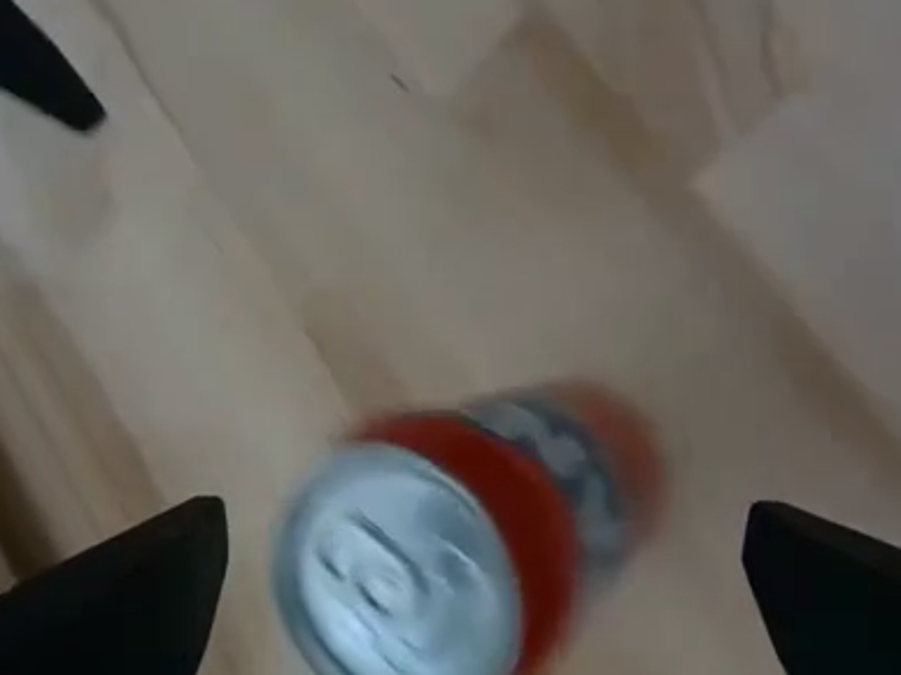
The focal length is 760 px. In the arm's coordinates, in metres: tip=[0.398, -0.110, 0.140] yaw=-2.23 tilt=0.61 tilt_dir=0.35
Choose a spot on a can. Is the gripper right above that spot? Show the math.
Can: at (476, 508)
Going straight down, the gripper lands at: (699, 453)
Offset right in the picture: about -0.014 m
Offset up in the picture: about 0.000 m
Picture right, in the arm's axes = (cos(yaw), sin(yaw)) = (cos(-2.23), sin(-2.23)) = (-0.612, -0.790)
Picture up, in the arm's axes = (-sin(yaw), cos(yaw)) = (0.790, -0.612)
Move = offset right * picture right + offset up * picture up = -0.014 * (-0.612, -0.790) + 0.000 * (0.790, -0.612) = (0.009, 0.011) m
New position = tip + move = (0.398, -0.110) + (0.009, 0.011) = (0.407, -0.099) m
Length of the move = sqrt(0.009^2 + 0.011^2) = 0.014 m
Lined up (within 0.02 m)? 0.014 < 0.02, so yes
